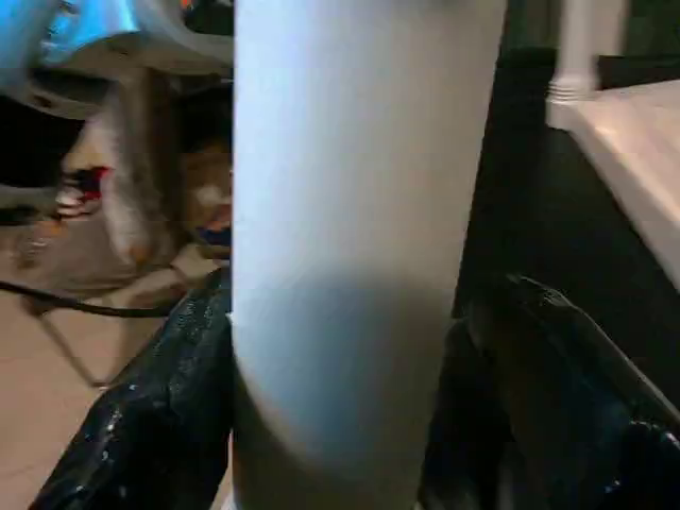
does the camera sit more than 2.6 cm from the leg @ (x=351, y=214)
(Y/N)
Y.
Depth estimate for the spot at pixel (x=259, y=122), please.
Its depth is about 6.3 cm.
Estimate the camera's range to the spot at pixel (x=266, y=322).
The spot at pixel (x=266, y=322) sits about 7.0 cm away.
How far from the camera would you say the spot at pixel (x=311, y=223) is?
I'd estimate 6.3 cm.
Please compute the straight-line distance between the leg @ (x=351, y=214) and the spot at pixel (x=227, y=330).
Best guess: 3.2 cm.
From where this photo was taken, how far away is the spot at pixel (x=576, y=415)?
The depth is 6.2 cm.
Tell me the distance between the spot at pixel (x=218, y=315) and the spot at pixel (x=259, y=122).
Around 3.5 cm, point to point.
